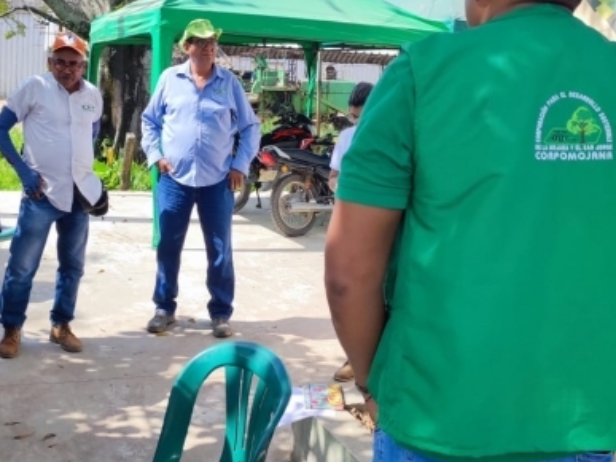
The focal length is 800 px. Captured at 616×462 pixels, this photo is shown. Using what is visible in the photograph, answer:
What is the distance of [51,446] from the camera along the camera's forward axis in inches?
146

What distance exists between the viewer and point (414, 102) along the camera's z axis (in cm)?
137

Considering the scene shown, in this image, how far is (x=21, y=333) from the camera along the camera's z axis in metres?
4.99

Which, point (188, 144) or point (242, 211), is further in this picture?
point (242, 211)

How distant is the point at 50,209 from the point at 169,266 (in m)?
0.98

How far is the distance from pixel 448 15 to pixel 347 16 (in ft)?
12.4

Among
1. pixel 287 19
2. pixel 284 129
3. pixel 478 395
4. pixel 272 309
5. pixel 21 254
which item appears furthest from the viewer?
pixel 284 129

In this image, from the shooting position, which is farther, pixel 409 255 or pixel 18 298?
pixel 18 298

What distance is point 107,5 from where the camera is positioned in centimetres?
1246

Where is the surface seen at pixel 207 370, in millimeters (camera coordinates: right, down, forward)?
(-320, 442, 2561)

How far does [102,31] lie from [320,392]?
6.67 metres

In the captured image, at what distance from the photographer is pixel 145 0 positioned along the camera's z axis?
8.19 metres

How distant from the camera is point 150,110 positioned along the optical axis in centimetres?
543

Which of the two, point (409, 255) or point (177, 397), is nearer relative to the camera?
point (409, 255)

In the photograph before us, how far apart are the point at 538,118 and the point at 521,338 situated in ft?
1.20

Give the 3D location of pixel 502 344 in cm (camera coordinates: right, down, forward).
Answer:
(32, 19, 136)

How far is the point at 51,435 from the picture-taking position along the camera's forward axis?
381 cm

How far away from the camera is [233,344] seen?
2.58 m

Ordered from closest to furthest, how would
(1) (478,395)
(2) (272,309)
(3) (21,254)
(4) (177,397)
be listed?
(1) (478,395)
(4) (177,397)
(3) (21,254)
(2) (272,309)

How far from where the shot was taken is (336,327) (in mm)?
1544

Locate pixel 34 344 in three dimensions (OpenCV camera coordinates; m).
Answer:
(-1.71, 0.71, 4.97)

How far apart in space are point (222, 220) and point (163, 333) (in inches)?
33.9

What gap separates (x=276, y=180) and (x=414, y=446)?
23.2 feet
